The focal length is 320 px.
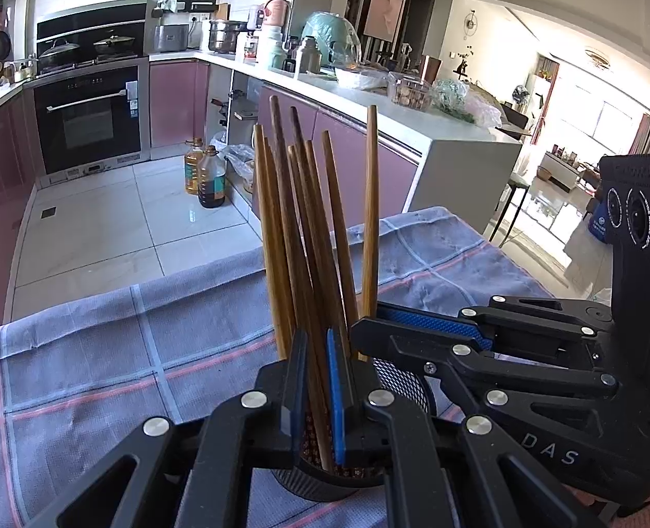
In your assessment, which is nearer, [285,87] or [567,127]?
[285,87]

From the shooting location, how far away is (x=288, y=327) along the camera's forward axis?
144mm

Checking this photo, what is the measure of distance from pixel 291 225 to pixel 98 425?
0.213m

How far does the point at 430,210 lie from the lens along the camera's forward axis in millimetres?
514

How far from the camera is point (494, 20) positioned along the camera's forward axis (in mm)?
3288

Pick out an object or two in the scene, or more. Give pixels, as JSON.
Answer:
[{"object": "mesh holder", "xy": [403, 382]}]

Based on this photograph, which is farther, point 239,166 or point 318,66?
point 239,166

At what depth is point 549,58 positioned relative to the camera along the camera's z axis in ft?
12.752

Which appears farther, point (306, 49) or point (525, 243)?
point (525, 243)

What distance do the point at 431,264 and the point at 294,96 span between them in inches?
32.97

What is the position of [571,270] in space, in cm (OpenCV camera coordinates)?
(231.2, 7.5, 231.3)

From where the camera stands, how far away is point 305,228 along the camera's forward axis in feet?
0.480

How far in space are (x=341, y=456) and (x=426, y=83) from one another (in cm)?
109.5

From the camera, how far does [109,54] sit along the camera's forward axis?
1372 mm

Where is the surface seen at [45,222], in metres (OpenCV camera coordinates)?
(-1.608, -0.226, 1.286)

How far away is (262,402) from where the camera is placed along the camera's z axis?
77 millimetres

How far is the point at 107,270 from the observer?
1.190 m

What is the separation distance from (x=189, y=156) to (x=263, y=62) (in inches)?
27.40
